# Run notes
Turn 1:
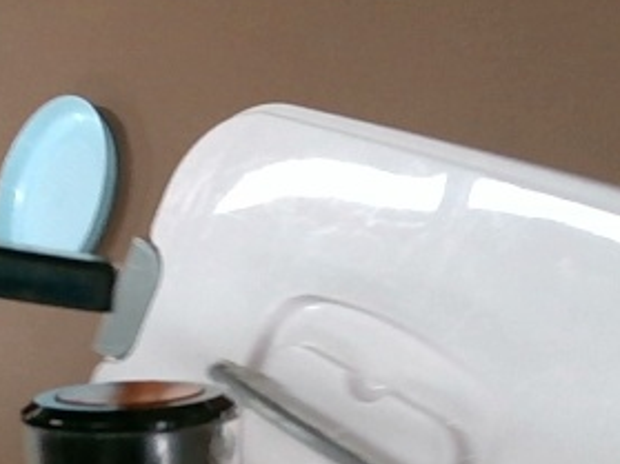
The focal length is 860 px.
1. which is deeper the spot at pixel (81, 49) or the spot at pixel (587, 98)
spot at pixel (81, 49)
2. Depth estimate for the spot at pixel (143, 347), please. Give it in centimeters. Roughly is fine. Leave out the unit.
42
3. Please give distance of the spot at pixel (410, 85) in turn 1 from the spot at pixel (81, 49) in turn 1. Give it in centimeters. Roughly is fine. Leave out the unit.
40
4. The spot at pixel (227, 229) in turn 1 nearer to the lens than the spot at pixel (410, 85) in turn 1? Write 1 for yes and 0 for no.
1
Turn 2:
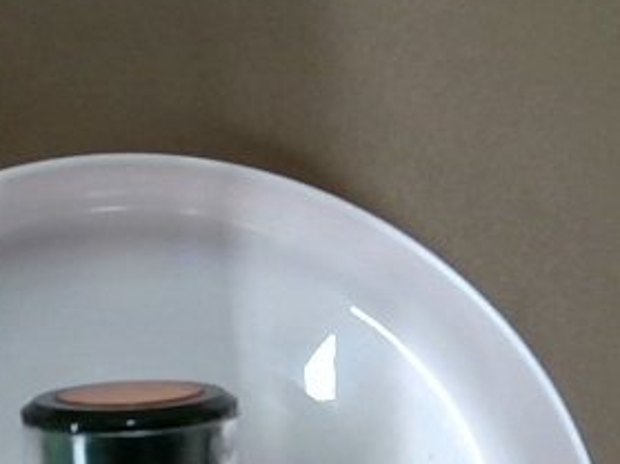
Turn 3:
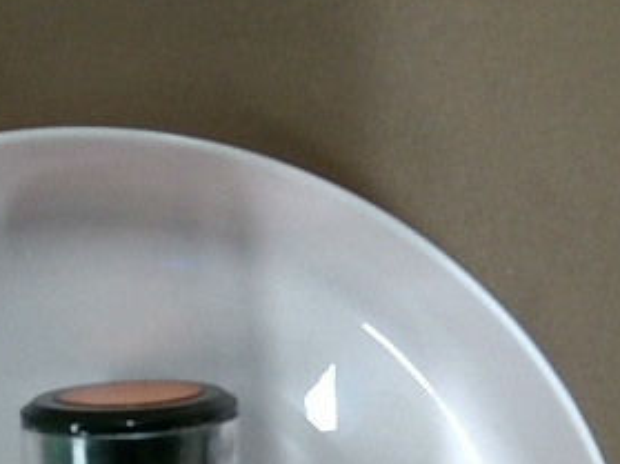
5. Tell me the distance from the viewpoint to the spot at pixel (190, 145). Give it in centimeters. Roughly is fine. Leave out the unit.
14
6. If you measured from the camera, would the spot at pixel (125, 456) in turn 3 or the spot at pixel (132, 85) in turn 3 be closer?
spot at pixel (125, 456) in turn 3
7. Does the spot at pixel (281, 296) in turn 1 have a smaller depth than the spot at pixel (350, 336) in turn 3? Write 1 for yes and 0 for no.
0
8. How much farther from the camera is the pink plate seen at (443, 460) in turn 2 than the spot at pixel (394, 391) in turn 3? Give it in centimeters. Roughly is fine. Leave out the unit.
2
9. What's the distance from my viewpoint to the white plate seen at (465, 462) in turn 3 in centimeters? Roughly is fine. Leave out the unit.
15
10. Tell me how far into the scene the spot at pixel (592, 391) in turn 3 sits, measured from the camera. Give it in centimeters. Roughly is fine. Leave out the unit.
16
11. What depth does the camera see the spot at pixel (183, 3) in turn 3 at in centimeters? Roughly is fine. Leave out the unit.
15
